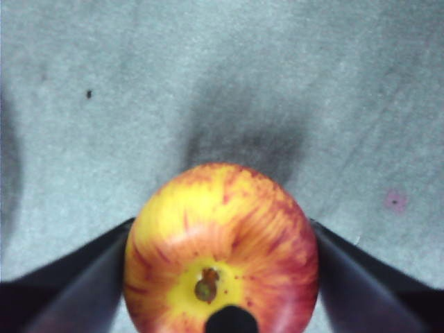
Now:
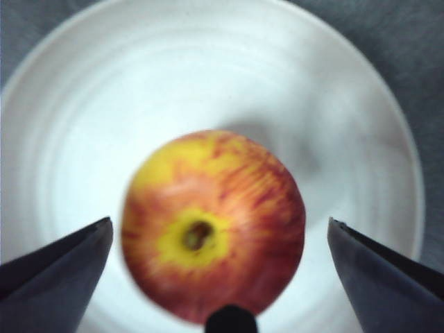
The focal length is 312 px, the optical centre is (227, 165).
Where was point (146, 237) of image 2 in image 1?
moved
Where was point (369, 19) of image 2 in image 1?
out of view
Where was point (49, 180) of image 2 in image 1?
out of view
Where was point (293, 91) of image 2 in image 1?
out of view
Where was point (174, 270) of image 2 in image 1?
moved
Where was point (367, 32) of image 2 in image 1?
out of view
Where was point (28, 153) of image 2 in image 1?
out of view
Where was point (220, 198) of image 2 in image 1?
moved
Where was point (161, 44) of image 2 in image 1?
out of view
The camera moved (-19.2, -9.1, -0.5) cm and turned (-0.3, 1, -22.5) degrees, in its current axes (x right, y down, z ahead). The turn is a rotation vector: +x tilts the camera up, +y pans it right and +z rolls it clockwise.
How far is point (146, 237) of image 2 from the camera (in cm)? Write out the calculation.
Match in image 1: it moved, so can't triangulate
Estimated depth ≈ 10.4 cm
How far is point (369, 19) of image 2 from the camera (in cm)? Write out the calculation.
Match in image 1: out of view, so can't triangulate
Estimated depth ≈ 15.3 cm
